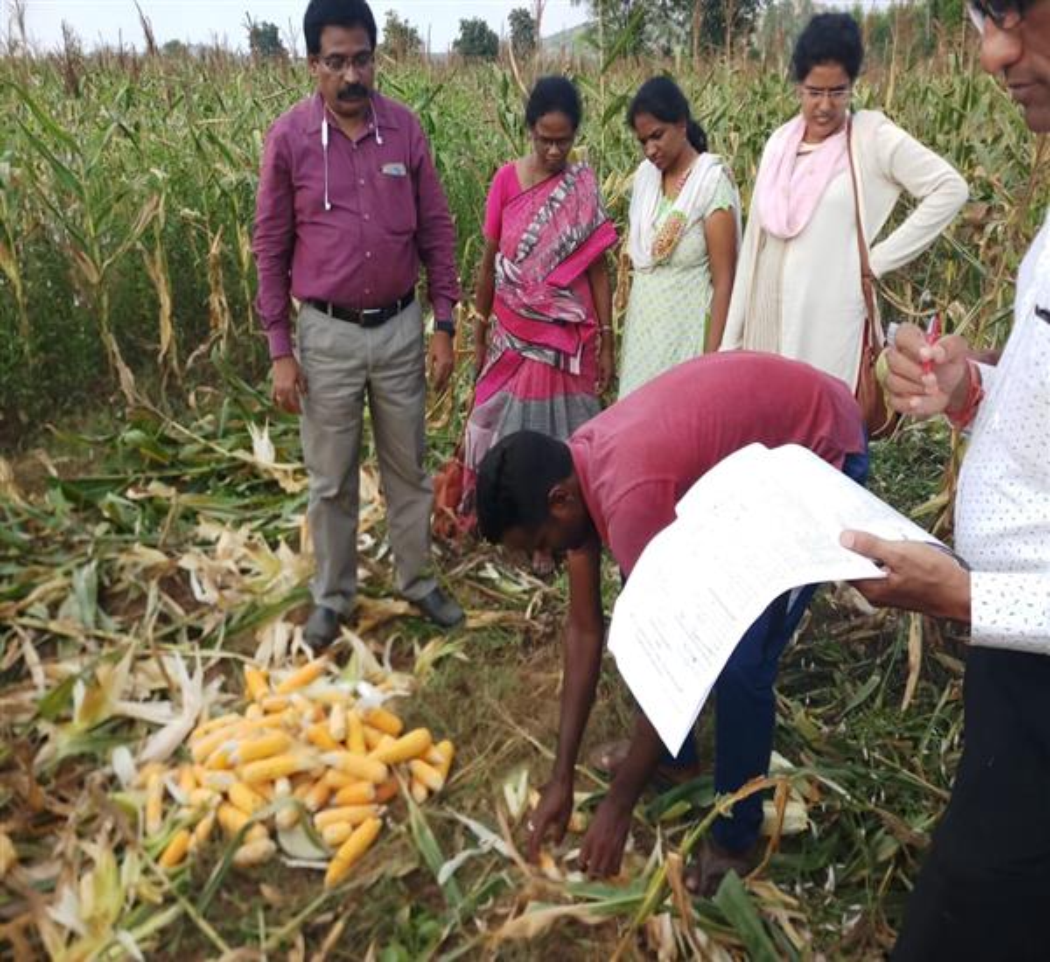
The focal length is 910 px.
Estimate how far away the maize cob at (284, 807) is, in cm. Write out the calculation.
Edges: (286, 777), (286, 829)
True size: about 13.0 cm
Apparent size = 829 - 777 = 52 px
Distance from the camera = focal length * true size / apparent size = 910 * 13.0 / 52 = 227.5 cm
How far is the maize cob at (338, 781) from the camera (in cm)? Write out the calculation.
Edges: (328, 770), (355, 783)
True size: about 8.1 cm
Apparent size = sqrt((355 - 328)^2 + (783 - 770)^2) = 30 px
Distance from the camera = focal length * true size / apparent size = 910 * 8.1 / 30 = 245.7 cm
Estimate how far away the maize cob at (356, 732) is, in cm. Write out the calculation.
Edges: (352, 710), (357, 753)
True size: about 12.2 cm
Apparent size = sqrt((357 - 352)^2 + (753 - 710)^2) = 43 px
Distance from the camera = focal length * true size / apparent size = 910 * 12.2 / 43 = 258.2 cm
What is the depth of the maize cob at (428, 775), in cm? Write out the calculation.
Edges: (409, 761), (443, 787)
True size: about 11.9 cm
Apparent size = sqrt((443 - 409)^2 + (787 - 761)^2) = 43 px
Distance from the camera = focal length * true size / apparent size = 910 * 11.9 / 43 = 251.8 cm
